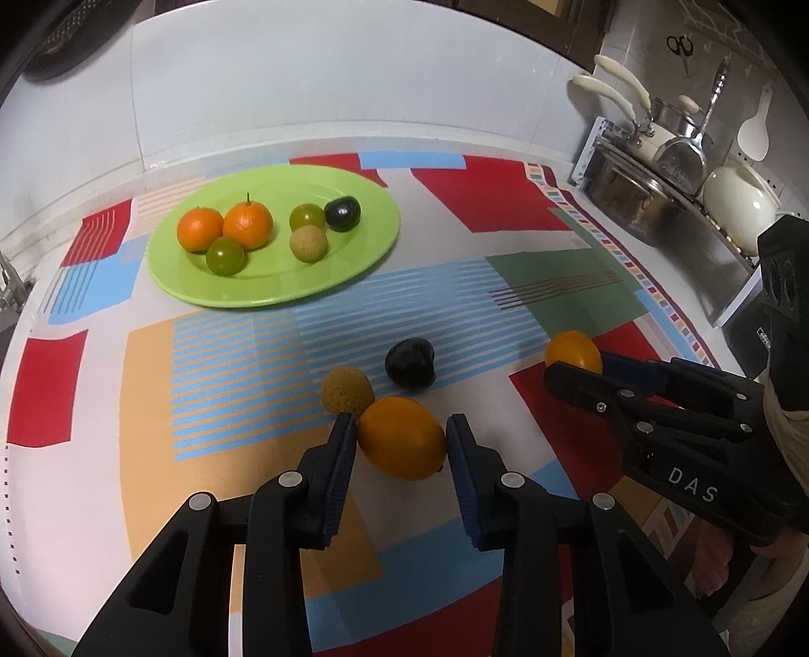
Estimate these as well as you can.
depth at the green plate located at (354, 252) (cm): 21
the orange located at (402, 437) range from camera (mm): 110
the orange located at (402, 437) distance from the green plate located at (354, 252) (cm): 15
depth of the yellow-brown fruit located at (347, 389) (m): 0.14
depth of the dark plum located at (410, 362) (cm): 16
